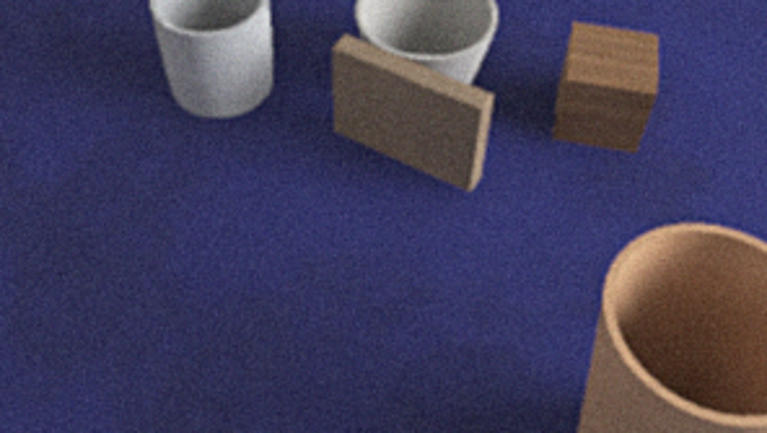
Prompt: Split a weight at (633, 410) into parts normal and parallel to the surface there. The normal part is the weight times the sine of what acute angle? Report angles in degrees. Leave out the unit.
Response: 6

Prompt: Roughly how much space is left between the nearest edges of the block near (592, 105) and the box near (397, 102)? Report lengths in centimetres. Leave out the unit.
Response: 5.0

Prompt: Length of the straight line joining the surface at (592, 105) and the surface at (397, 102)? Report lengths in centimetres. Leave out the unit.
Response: 10.3

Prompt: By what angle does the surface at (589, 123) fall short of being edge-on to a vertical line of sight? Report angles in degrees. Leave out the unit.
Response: 0

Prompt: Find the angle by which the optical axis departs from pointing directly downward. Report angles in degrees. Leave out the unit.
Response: 37

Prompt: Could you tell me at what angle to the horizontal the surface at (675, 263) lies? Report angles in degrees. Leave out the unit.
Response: 84

